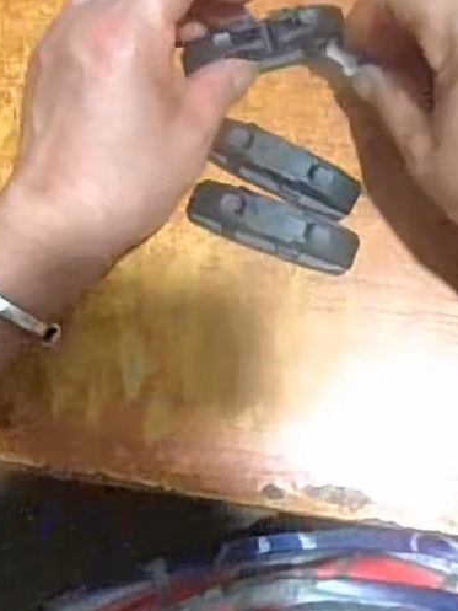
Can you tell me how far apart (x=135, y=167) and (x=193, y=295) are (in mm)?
73

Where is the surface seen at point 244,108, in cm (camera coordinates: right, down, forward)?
(0.7, -8.9, 36.0)

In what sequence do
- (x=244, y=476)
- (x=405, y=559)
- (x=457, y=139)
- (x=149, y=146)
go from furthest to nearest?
(x=405, y=559) > (x=244, y=476) > (x=149, y=146) > (x=457, y=139)

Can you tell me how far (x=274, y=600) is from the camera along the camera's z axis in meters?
0.379

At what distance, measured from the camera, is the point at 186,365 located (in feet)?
1.145

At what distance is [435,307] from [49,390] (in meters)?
0.167

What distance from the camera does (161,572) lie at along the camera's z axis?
0.425 metres

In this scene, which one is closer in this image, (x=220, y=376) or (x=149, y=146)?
(x=149, y=146)

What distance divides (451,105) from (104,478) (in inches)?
8.01

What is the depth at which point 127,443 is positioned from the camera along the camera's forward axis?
34.6 centimetres

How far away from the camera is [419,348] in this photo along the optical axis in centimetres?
34.6

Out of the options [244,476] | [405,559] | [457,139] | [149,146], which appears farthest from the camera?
[405,559]

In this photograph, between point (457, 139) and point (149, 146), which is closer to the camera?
point (457, 139)

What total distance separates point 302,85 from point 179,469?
177mm

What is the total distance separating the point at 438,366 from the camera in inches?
13.55

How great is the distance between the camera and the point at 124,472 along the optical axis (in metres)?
0.346

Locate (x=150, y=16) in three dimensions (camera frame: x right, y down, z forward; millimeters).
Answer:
(-28, -104, 287)

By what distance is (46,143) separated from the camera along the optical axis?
0.975 feet

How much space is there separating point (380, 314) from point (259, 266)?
0.184 ft

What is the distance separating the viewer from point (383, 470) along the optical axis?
0.341 metres

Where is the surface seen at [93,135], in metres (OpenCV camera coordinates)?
(-0.049, -0.061, 0.292)
